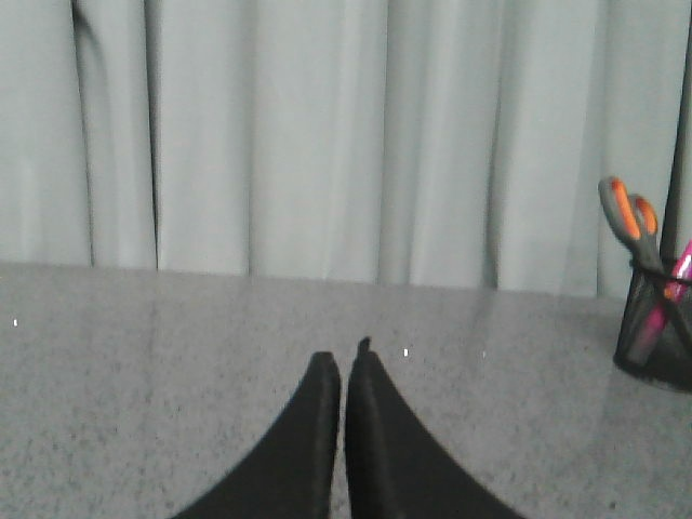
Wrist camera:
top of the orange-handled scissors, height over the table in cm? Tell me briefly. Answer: It reaches 15.2 cm.
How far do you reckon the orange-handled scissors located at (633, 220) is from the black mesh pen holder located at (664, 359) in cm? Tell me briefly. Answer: Roughly 11.8 cm.
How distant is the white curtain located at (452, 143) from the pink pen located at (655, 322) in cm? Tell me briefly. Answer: It's about 28.2 cm.
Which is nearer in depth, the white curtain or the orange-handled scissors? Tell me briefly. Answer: Looks like the orange-handled scissors.
